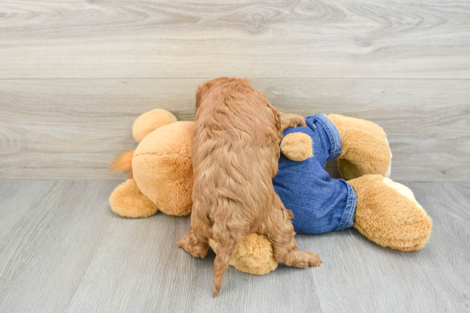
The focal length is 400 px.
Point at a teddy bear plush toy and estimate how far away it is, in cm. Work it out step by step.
Position in the image: (291, 183)
Endpoints: (111, 167), (414, 198)
Size in the image = √((414 − 111)² + (198 − 167)²) = 305 px
True size ≈ 41.0 cm
Distance from the camera = focal length × true size ÷ size in the image = 400 × 41.0 ÷ 305 = 53.8 cm
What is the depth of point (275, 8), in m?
0.57
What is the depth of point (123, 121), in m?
0.64
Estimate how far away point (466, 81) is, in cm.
60.5
